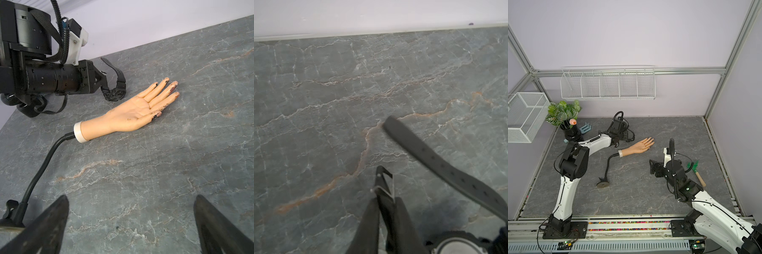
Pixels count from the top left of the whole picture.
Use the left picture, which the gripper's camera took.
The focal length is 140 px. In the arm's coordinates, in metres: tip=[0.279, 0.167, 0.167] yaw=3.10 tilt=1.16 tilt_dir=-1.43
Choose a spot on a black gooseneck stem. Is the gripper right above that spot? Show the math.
Black gooseneck stem: pixel (39, 172)
Spot straight below the gripper: (171, 225)
Error right in the image ~ -0.272 m
Error up in the image ~ 0.097 m
Image right, in the arm's axes = (cos(yaw), sin(yaw)) = (cos(3.10), sin(3.10)) = (-0.999, 0.042)
Image up, in the arm's axes = (-sin(yaw), cos(yaw)) = (-0.042, -0.999)
Move = error right * image right + error up * image up = -0.272 * (-0.999, 0.042) + 0.097 * (-0.042, -0.999) = (0.268, -0.108) m
Target = tip + move = (0.279, 0.167) + (0.268, -0.108) = (0.547, 0.059) m
Distance to move = sqrt(0.268**2 + (-0.108)**2) = 0.289 m
Lined up (within 0.02 m)? 0.289 >= 0.02, so no
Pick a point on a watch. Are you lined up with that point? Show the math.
Watch: pixel (117, 93)
Spot straight below the gripper: (171, 225)
Error right in the image ~ -0.095 m
Error up in the image ~ 0.279 m
Image right, in the arm's axes = (cos(yaw), sin(yaw)) = (cos(3.10), sin(3.10)) = (-0.999, 0.042)
Image up, in the arm's axes = (-sin(yaw), cos(yaw)) = (-0.042, -0.999)
Move = error right * image right + error up * image up = -0.095 * (-0.999, 0.042) + 0.279 * (-0.042, -0.999) = (0.083, -0.283) m
Target = tip + move = (0.279, 0.167) + (0.083, -0.283) = (0.362, -0.116) m
Distance to move = sqrt(0.083**2 + (-0.283)**2) = 0.295 m
Lined up (within 0.02 m)? 0.295 >= 0.02, so no
